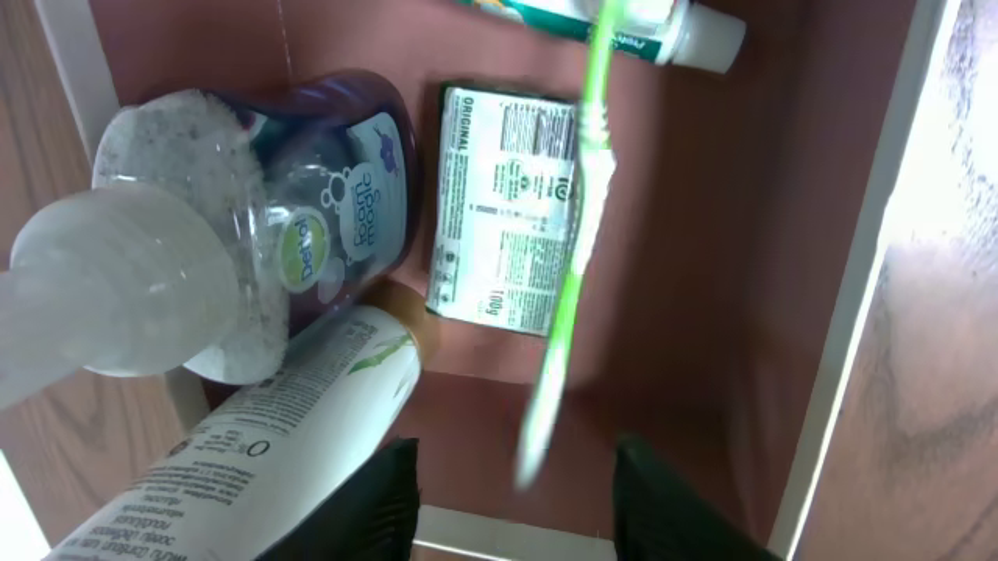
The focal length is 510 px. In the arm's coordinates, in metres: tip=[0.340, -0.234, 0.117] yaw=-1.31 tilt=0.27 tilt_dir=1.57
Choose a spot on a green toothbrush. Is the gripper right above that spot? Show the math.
Green toothbrush: at (569, 292)
Going straight down, the gripper lands at: (571, 277)
Gap right in the picture ≈ -0.001 m
Gap up in the picture ≈ -0.006 m
Picture right, in the arm's axes = (cos(yaw), sin(yaw)) = (cos(-1.31), sin(-1.31)) = (0.258, -0.966)
Picture up, in the arm's axes = (-sin(yaw), cos(yaw)) = (0.966, 0.258)
Move = gap right · picture right + gap up · picture up = -0.001 · (0.258, -0.966) + (-0.006) · (0.966, 0.258) = (-0.006, -0.001) m
Goal = tip + move = (0.340, -0.234) + (-0.006, -0.001) = (0.334, -0.235) m
Length of the move = √((-0.006)² + (-0.001)²) = 0.006 m
Lined up (within 0.02 m)? 0.006 < 0.02, so yes
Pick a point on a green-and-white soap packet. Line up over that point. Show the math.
Green-and-white soap packet: at (496, 211)
Going straight down, the gripper lands at: (571, 277)
Gap right in the picture ≈ -0.027 m
Gap up in the picture ≈ 0.023 m
Picture right, in the arm's axes = (cos(yaw), sin(yaw)) = (cos(-1.31), sin(-1.31)) = (0.258, -0.966)
Picture up, in the arm's axes = (-sin(yaw), cos(yaw)) = (0.966, 0.258)
Move = gap right · picture right + gap up · picture up = -0.027 · (0.258, -0.966) + 0.023 · (0.966, 0.258) = (0.015, 0.032) m
Goal = tip + move = (0.340, -0.234) + (0.015, 0.032) = (0.355, -0.202) m
Length of the move = √(0.015² + 0.032²) = 0.035 m
Lined up already (within 0.02 m)? 0.035 ≥ 0.02, so no
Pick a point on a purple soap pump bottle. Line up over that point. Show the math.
Purple soap pump bottle: at (320, 203)
Going straight down, the gripper lands at: (571, 277)
Gap right in the picture ≈ -0.062 m
Gap up in the picture ≈ 0.035 m
Picture right, in the arm's axes = (cos(yaw), sin(yaw)) = (cos(-1.31), sin(-1.31)) = (0.258, -0.966)
Picture up, in the arm's axes = (-sin(yaw), cos(yaw)) = (0.966, 0.258)
Move = gap right · picture right + gap up · picture up = -0.062 · (0.258, -0.966) + 0.035 · (0.966, 0.258) = (0.018, 0.069) m
Goal = tip + move = (0.340, -0.234) + (0.018, 0.069) = (0.358, -0.165) m
Length of the move = √(0.018² + 0.069²) = 0.071 m
Lined up already (within 0.02 m)? 0.071 ≥ 0.02, so no
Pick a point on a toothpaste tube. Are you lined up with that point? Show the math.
Toothpaste tube: at (624, 22)
Going straight down, the gripper lands at: (571, 277)
Gap right in the picture ≈ 0.011 m
Gap up in the picture ≈ 0.083 m
Picture right, in the arm's axes = (cos(yaw), sin(yaw)) = (cos(-1.31), sin(-1.31)) = (0.258, -0.966)
Picture up, in the arm's axes = (-sin(yaw), cos(yaw)) = (0.966, 0.258)
Move = gap right · picture right + gap up · picture up = 0.011 · (0.258, -0.966) + 0.083 · (0.966, 0.258) = (0.083, 0.011) m
Goal = tip + move = (0.340, -0.234) + (0.083, 0.011) = (0.423, -0.223) m
Length of the move = √(0.083² + 0.011²) = 0.084 m
Lined up (within 0.02 m)? 0.084 ≥ 0.02, so no
